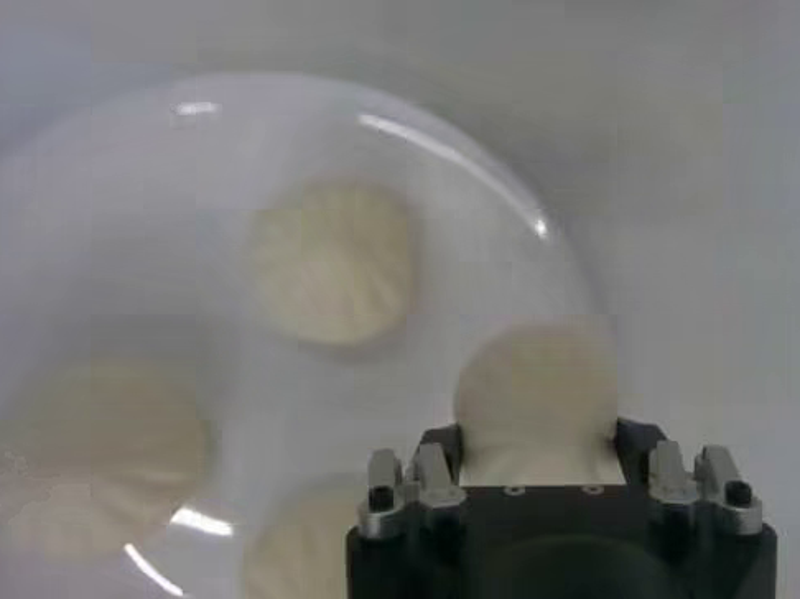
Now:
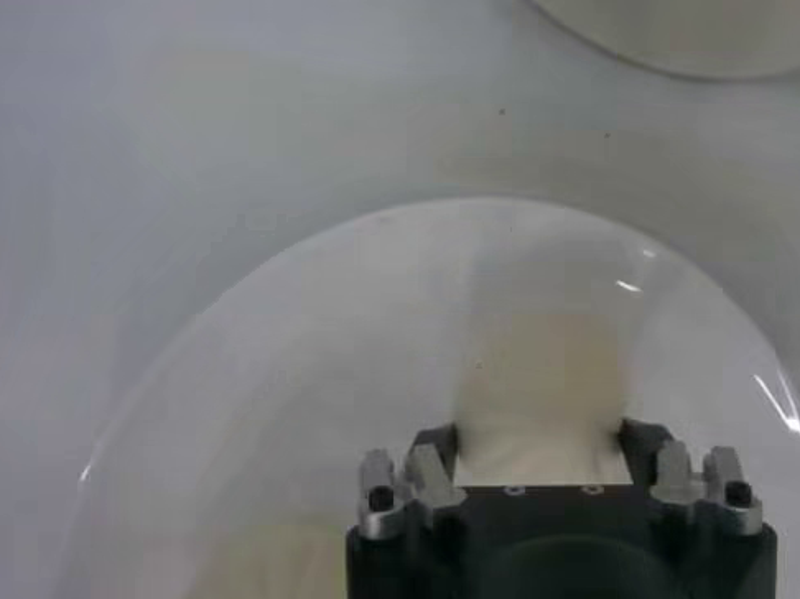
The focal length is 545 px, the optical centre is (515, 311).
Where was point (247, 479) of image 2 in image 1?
[55, 330]
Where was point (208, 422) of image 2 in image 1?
[5, 274]
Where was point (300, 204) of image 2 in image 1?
[91, 85]
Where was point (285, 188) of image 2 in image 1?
[75, 70]
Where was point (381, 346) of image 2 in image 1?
[177, 208]
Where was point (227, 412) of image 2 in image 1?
[26, 266]
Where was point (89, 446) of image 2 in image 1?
out of view
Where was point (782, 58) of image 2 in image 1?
out of view
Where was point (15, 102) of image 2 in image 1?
out of view
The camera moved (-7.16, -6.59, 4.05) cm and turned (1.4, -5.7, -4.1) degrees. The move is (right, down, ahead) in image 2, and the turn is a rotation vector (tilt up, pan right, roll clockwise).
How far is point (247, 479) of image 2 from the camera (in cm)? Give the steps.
In image 1: (55, 330)
Lens distortion: small
With the camera's turn undone = (55, 330) rotated by (-1.4, 5.7, 4.1) degrees = (140, 313)
Shift in y = 313 − 479 = -166 px
Pixels from centre = 313 − 311 = 2 px
Depth = (focal length × move down − pixels from centre × move ahead) ÷ shift = (545 × (-6.59) − 2 × 4.05) ÷ (-166) = (-3591.55 − 8.1) ÷ (-166) = -3599.65 ÷ (-166) = 21.7 cm
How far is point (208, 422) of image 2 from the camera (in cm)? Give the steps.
In image 1: (5, 274)
Lens distortion: small
With the camera's turn undone = (5, 274) rotated by (-1.4, 5.7, 4.1) degrees = (102, 258)
Shift in y = 258 − 422 = -164 px
Pixels from centre = 258 − 311 = -53 px
Depth = (focal length × move down − pixels from centre × move ahead) ÷ shift = (545 × (-6.59) − (-53) × 4.05) ÷ (-164) = (-3591.55 − (-214.65)) ÷ (-164) = -3376.9 ÷ (-164) = 20.6 cm
